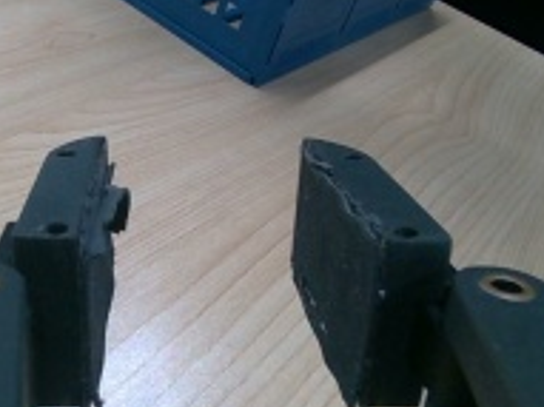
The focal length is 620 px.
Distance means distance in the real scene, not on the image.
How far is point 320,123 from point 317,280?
0.25 m

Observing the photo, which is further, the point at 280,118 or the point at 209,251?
the point at 280,118

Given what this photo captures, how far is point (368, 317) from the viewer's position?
0.09m

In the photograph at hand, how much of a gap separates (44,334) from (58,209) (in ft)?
0.06

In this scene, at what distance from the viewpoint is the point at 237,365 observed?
0.21 m

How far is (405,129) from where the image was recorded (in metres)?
0.37

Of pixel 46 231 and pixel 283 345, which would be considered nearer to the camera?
pixel 46 231

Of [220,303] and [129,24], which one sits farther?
[129,24]

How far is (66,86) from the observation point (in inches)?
11.60

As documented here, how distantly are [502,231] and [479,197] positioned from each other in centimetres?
2.4

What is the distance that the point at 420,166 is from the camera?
1.143 feet

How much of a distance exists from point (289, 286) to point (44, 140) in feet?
0.40

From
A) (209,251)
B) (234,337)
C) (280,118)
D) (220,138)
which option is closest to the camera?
(234,337)

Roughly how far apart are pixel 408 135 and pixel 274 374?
0.642 feet

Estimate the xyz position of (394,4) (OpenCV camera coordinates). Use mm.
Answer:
(85, -142, 459)

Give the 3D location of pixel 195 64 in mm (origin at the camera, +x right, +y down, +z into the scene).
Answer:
(-44, -79, 350)

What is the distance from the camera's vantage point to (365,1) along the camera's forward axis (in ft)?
1.34

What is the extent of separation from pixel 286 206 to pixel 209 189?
0.04 metres

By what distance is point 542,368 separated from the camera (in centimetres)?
6.7

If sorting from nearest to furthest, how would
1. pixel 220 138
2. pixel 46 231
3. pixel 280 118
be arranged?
pixel 46 231 < pixel 220 138 < pixel 280 118

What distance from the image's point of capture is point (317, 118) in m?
0.35

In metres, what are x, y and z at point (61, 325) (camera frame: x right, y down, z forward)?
(-0.027, 0.016, 0.077)

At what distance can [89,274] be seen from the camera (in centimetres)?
7.9
